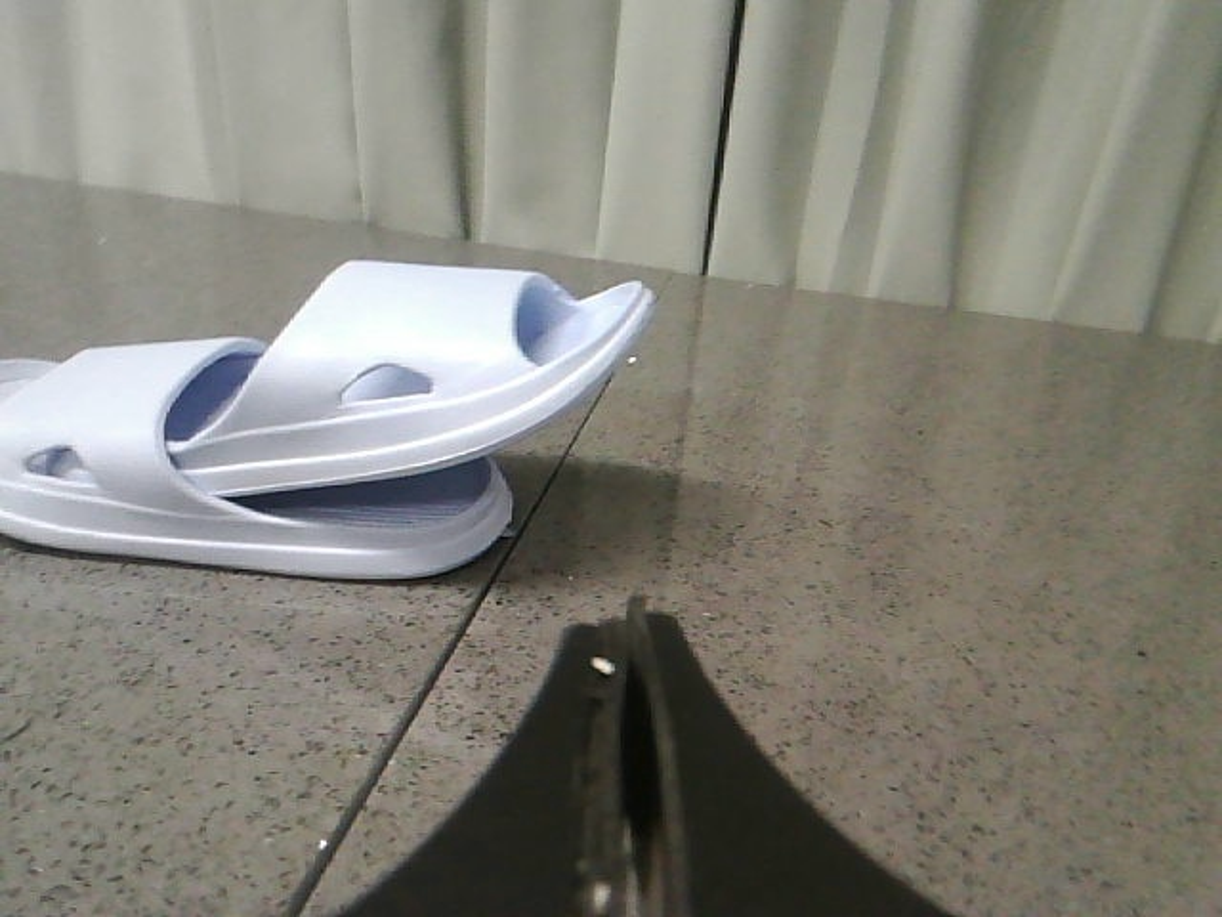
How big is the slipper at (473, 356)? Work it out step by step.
True size: about 17.9 cm
Edge pixels: (186, 392), (636, 336)
Apparent size = sqrt((636 - 186)^2 + (392 - 336)^2) = 453 px
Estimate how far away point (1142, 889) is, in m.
0.254
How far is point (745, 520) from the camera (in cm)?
41.2
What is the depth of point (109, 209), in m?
0.794
